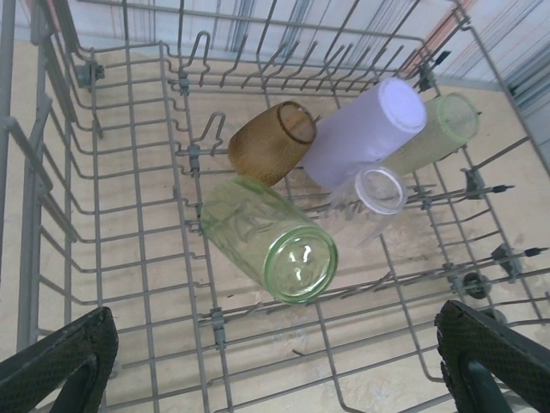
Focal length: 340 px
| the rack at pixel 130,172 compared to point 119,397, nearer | point 119,397 |
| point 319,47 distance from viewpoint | 0.566 metres |
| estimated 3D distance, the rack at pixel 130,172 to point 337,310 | 0.284 metres |
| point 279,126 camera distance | 0.321 metres |
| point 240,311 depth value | 0.367 metres |
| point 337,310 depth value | 0.400 metres |
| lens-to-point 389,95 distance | 0.314 metres |
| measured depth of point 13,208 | 0.342 metres |
